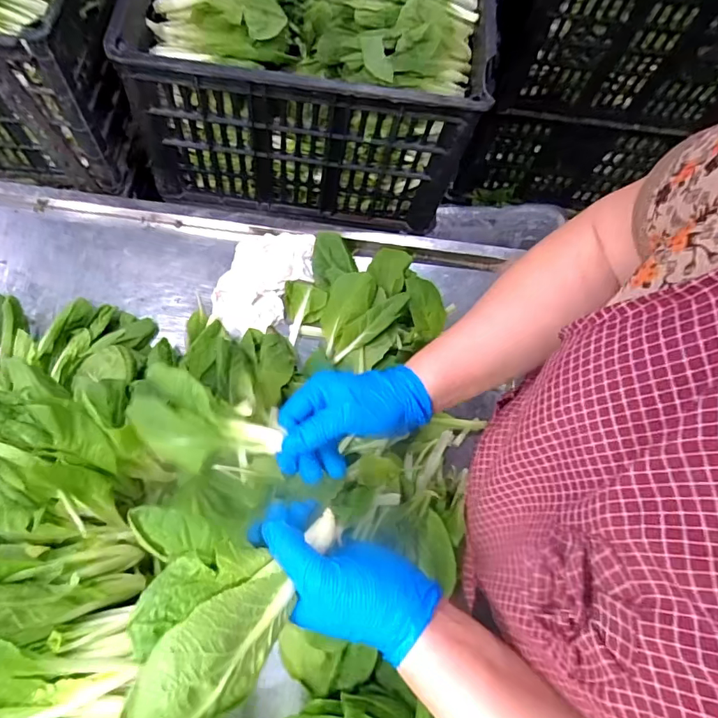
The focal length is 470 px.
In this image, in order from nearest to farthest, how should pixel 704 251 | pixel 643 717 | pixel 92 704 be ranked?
pixel 643 717 < pixel 704 251 < pixel 92 704

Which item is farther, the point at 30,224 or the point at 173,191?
the point at 173,191

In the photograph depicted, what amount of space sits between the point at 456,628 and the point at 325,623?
0.294ft

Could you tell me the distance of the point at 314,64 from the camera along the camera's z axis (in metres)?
0.643

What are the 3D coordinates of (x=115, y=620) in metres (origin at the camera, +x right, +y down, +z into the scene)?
(-0.207, 0.220, 0.371)

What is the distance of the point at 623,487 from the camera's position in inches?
9.33

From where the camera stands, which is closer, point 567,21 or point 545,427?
point 545,427

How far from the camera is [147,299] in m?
0.598

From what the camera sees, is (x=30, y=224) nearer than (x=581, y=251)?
No

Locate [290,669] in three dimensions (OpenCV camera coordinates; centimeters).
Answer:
(-7.3, 32.0, 47.3)

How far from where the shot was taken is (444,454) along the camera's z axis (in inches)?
22.76

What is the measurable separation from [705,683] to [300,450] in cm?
26.6

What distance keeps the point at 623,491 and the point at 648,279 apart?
11.9cm

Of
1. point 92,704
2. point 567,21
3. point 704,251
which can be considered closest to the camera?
point 704,251

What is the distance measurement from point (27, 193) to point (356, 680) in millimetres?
731

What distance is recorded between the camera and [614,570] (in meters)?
0.238

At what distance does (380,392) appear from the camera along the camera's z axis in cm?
39.2

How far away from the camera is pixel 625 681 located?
22.5 centimetres

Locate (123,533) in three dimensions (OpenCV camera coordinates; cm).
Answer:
(-22.4, 16.5, 41.9)

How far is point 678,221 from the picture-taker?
30.4 centimetres

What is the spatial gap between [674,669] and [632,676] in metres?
0.020

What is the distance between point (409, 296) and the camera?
0.576 m

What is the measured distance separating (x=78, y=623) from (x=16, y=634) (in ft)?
0.148
